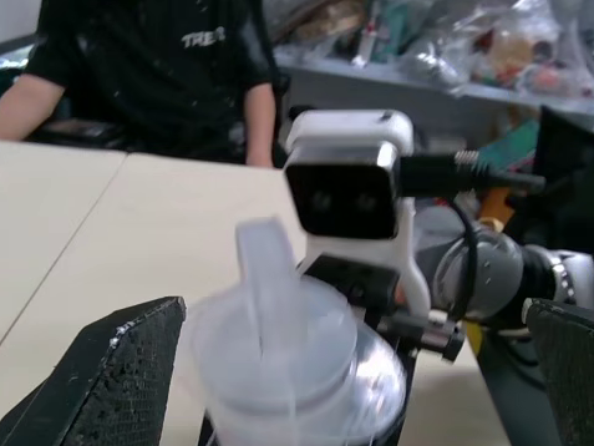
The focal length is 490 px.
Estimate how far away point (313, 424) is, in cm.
13.0
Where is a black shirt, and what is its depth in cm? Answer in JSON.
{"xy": [165, 59], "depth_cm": 100.2}
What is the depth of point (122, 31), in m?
0.972
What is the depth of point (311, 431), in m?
0.131
